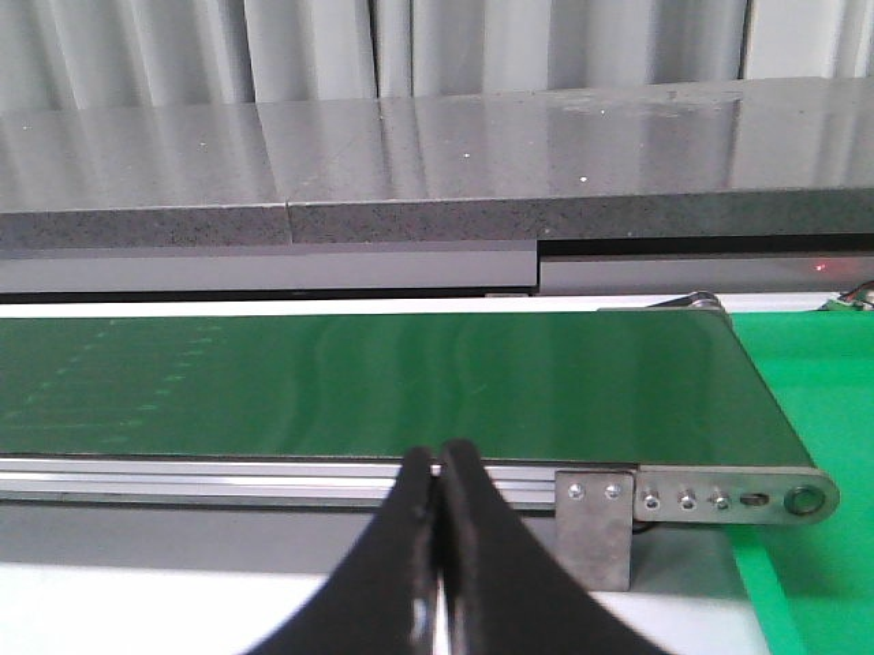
how far to strafe and how far to raise or lower to aim at the metal end bracket @ (695, 500)
Give it in centimeters. Leave out the unit. Count right and down as positive.

(11.0, 10.6)

What forward advance puts the fingertips level with the metal end bracket @ (695, 500) in centimeters? Leave out the unit.

14.3

